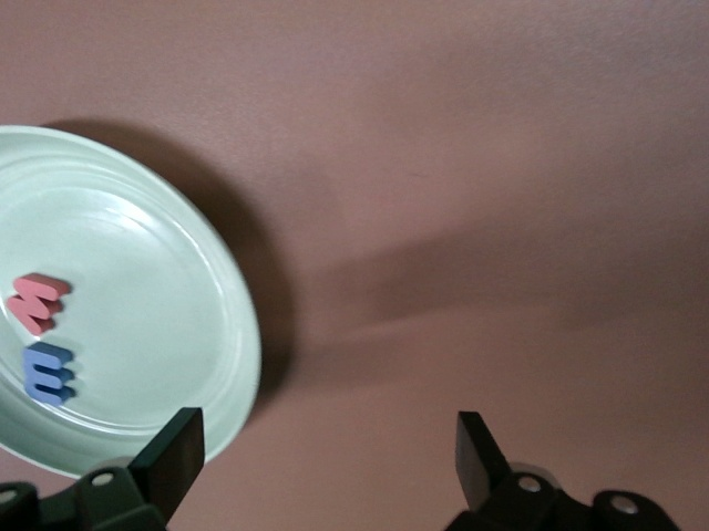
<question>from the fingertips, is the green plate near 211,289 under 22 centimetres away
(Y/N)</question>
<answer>Y.</answer>
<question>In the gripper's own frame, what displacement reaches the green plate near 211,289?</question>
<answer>Left: 6.6 centimetres; up: 4.7 centimetres; forward: 6.2 centimetres.</answer>
